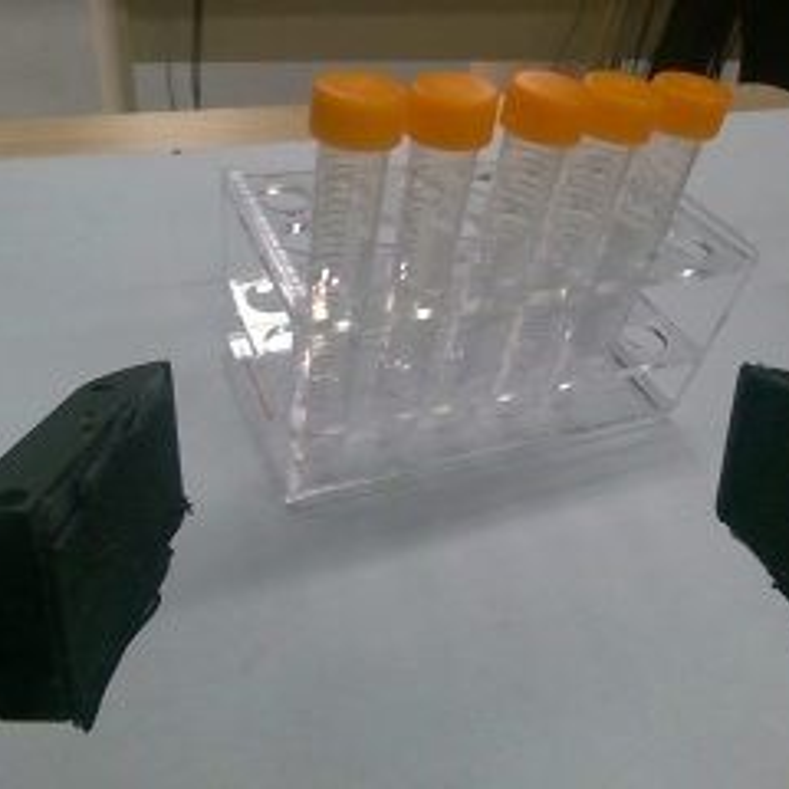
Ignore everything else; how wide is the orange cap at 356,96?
20 mm
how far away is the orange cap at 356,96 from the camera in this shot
149 mm
